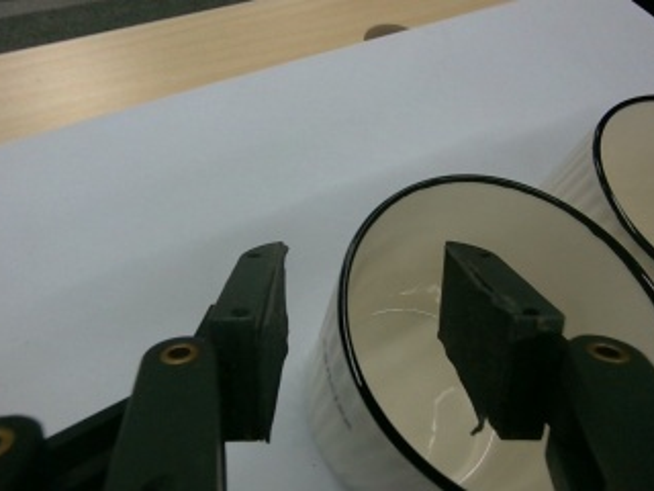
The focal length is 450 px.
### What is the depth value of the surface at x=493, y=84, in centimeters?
30.1 cm

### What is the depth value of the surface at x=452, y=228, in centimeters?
14.0 cm

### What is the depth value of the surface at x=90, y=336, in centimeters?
18.4 cm

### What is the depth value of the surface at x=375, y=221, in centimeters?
11.5 cm

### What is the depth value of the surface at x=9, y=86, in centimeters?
26.8 cm

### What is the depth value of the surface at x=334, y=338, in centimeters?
10.4 cm

